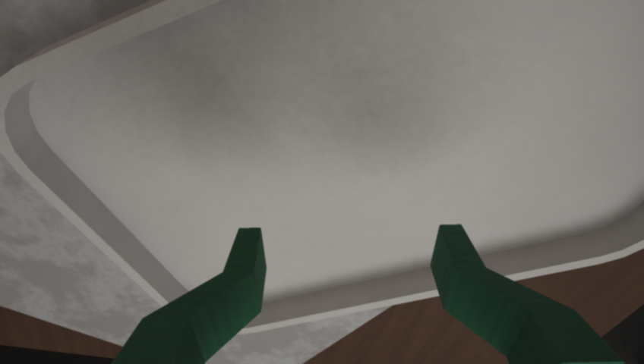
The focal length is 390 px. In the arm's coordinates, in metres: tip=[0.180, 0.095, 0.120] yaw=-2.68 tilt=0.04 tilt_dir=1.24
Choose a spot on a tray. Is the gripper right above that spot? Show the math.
Tray: pixel (340, 141)
Where the gripper would land: (345, 169)
Gap right in the image ≈ -0.003 m
Gap up in the image ≈ 0.015 m
Image right, in the arm's axes = (cos(yaw), sin(yaw)) = (cos(-2.68), sin(-2.68)) = (-0.895, -0.445)
Image up, in the arm's axes = (-sin(yaw), cos(yaw)) = (0.445, -0.895)
Move = gap right × image right + gap up × image up = -0.003 × (-0.895, -0.445) + 0.015 × (0.445, -0.895) = (0.009, -0.012) m
Goal = tip + move = (0.180, 0.095) + (0.009, -0.012) = (0.189, 0.083) m
Length of the move = √(0.009² + (-0.012)²) = 0.015 m
Lined up (within 0.02 m)? 0.015 < 0.02, so yes
